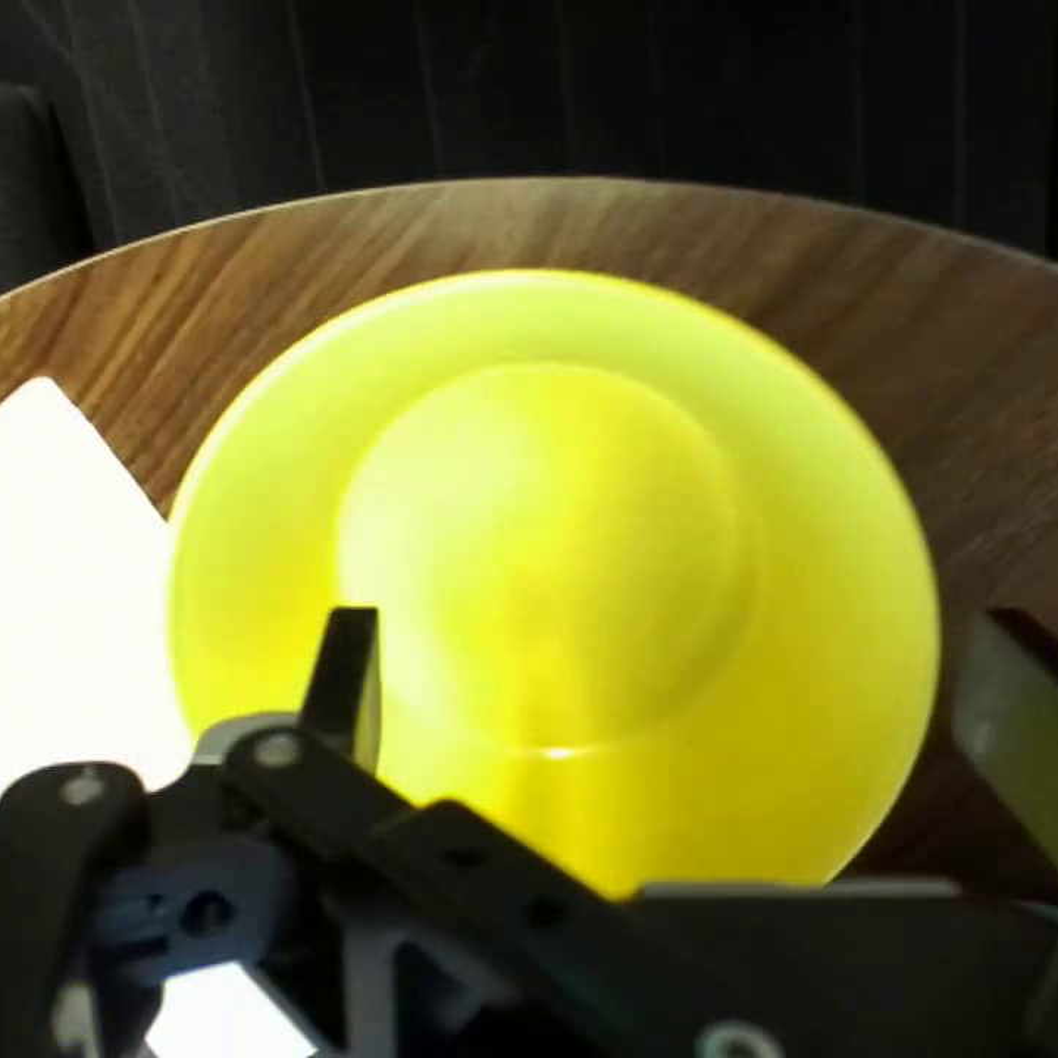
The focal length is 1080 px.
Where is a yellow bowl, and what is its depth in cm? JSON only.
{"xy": [538, 465], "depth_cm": 29.0}
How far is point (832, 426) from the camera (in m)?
0.23
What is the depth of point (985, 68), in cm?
116.8
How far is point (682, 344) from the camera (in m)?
0.24
